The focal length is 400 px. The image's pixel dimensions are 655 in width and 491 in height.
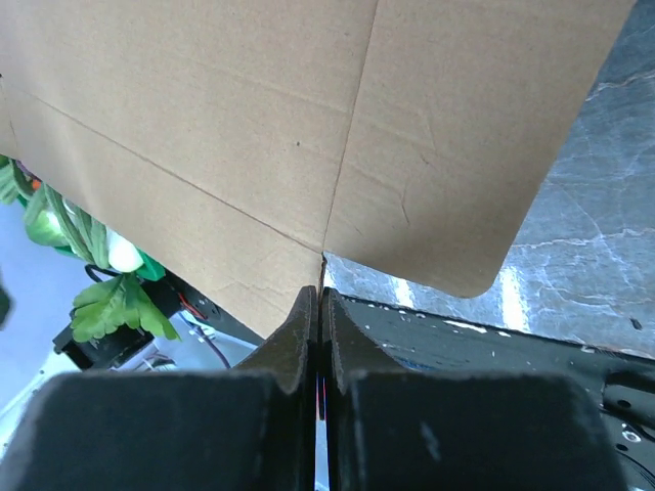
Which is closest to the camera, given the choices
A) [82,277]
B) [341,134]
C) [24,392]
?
[24,392]

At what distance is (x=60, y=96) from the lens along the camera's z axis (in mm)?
199

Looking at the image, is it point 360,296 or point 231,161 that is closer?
point 231,161

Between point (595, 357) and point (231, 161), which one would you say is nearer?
point (231, 161)

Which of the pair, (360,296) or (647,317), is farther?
(360,296)

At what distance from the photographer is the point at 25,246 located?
681mm

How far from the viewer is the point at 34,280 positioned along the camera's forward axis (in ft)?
2.28

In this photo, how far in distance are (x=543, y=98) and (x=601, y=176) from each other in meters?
0.11

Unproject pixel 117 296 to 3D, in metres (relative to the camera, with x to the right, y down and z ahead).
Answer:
(-0.233, 0.056, 0.444)

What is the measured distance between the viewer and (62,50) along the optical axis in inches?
7.25

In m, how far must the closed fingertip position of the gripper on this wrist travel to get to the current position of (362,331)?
0.05

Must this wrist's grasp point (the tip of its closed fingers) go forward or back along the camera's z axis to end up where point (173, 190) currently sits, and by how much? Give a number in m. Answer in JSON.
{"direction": "forward", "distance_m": 0.026}

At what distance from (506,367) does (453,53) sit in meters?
0.24

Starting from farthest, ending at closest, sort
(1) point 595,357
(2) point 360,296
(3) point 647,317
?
(2) point 360,296 → (1) point 595,357 → (3) point 647,317

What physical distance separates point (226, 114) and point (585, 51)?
0.350ft

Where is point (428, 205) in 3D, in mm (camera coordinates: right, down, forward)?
(29, -12, 112)

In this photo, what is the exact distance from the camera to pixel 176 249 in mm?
195

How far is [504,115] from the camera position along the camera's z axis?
93mm

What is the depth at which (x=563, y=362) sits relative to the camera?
242mm

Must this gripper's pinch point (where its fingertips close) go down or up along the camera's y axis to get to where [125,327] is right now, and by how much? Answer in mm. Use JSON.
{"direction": "down", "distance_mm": 80}

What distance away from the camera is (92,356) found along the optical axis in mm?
464

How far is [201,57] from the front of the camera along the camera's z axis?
138 millimetres

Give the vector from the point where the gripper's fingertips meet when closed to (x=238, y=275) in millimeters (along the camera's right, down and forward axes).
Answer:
(-36, -5, 29)

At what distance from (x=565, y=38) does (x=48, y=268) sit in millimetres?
841

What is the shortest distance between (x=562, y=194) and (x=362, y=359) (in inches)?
6.14

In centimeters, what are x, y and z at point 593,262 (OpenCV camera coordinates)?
(13.3, 0.8, 19.7)
